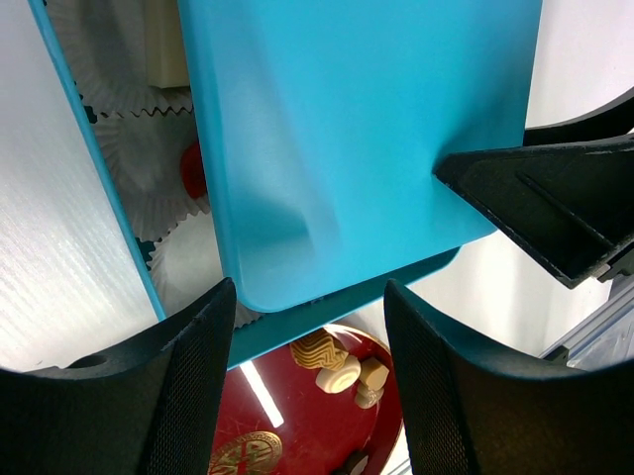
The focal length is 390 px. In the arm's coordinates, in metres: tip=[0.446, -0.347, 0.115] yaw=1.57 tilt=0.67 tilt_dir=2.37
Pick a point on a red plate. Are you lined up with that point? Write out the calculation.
Red plate: pixel (322, 427)
Going straight down, the gripper lands at: (287, 266)
Offset right in the image ≈ 0.067 m
Offset up in the image ≈ -0.218 m
Image right, in the arm's axes = (cos(yaw), sin(yaw)) = (cos(1.57), sin(1.57)) = (0.001, 1.000)
Image up, in the arm's axes = (-sin(yaw), cos(yaw)) = (-1.000, 0.001)
Move = offset right × image right + offset up × image up = 0.067 × (0.001, 1.000) + (-0.218) × (-1.000, 0.001) = (0.218, 0.067) m
Target = tip + move = (0.446, -0.347) + (0.218, 0.067) = (0.664, -0.280) m
Distance to move = √(0.218² + 0.067²) = 0.228 m
Lined up (within 0.02 m)? 0.228 ≥ 0.02, so no
